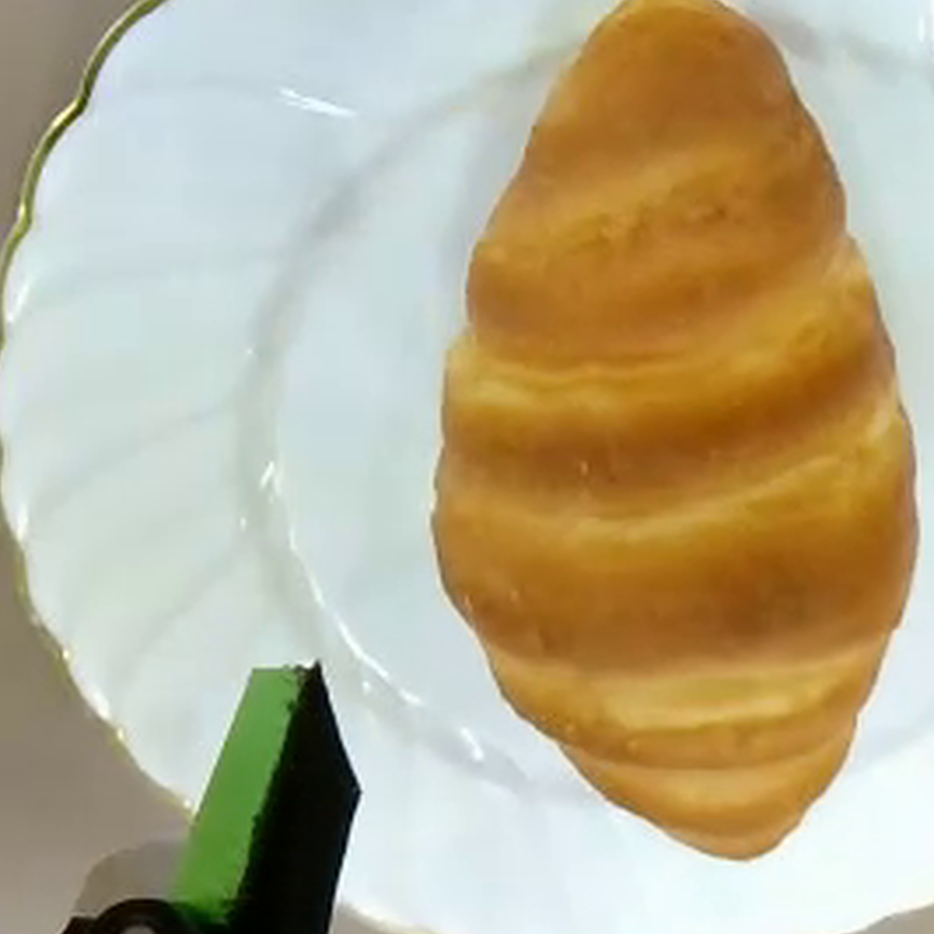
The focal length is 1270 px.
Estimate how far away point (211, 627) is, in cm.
20.4
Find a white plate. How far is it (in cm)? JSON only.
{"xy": [166, 190], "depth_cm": 17.1}
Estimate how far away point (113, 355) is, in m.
0.181
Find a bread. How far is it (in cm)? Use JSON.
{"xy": [673, 421], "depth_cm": 15.8}
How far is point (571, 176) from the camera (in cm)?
16.0
